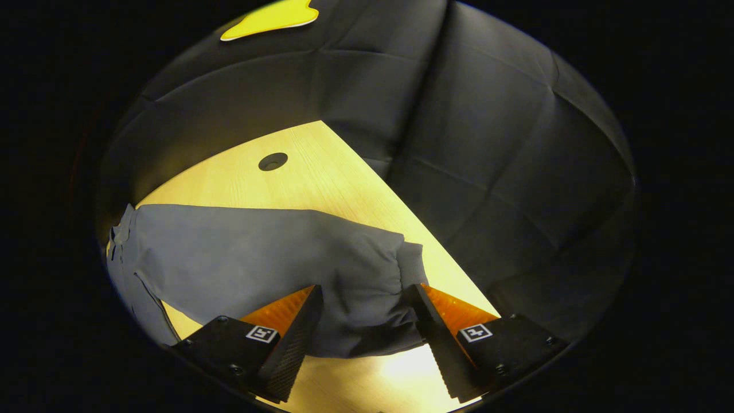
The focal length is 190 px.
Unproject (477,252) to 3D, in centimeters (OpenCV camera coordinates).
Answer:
(38.8, 16.4, 55.3)

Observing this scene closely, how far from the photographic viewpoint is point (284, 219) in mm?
201

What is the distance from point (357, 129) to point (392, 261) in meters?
0.418

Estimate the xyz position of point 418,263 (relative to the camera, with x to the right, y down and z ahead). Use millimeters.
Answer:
(51, 60, 175)

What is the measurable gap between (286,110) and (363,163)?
23.1cm

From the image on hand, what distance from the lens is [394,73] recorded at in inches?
12.94

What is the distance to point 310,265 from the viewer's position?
6.71 inches

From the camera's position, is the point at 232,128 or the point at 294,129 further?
the point at 294,129

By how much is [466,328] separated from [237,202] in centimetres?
30.4

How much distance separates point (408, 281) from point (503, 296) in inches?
28.59

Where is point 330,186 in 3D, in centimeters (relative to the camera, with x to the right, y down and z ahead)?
(-5.5, -4.0, 25.9)

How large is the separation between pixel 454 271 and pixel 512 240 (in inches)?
17.59

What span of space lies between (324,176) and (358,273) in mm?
174

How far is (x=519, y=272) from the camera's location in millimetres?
465

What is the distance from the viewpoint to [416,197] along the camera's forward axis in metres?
0.581

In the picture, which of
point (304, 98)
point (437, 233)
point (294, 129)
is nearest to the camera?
point (304, 98)

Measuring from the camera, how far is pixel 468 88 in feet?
0.932

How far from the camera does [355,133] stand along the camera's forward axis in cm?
46.1

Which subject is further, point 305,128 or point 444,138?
point 444,138

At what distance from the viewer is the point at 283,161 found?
28.8 centimetres

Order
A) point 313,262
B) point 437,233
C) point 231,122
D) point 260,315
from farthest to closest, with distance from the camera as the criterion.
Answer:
point 437,233 → point 231,122 → point 313,262 → point 260,315

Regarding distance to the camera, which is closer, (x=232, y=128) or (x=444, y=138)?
(x=232, y=128)

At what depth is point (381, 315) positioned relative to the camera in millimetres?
140
